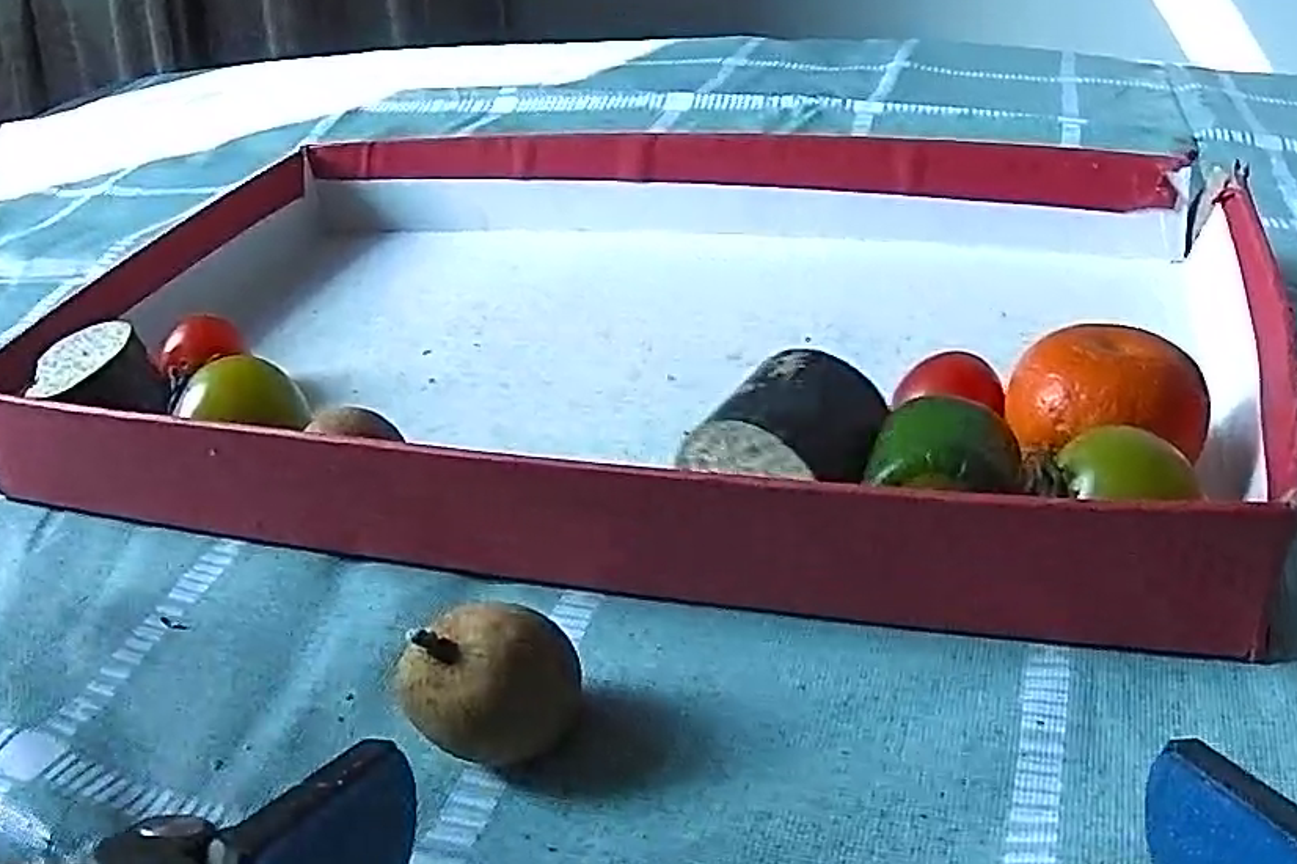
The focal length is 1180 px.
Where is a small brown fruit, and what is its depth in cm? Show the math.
Pixel: (492, 676)
Edges: (408, 642), (574, 720)
Span in the image = sqrt((574 - 408)^2 + (720 - 642)^2) = 183 px
True span: about 3.0 cm
Depth = focal length * true span / span in the image = 1180 * 3.0 / 183 = 19.3 cm
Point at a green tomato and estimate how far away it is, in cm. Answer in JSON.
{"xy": [239, 385], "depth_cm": 24.2}
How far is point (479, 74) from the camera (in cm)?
59.9
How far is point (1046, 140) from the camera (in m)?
0.466
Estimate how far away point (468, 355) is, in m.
0.311
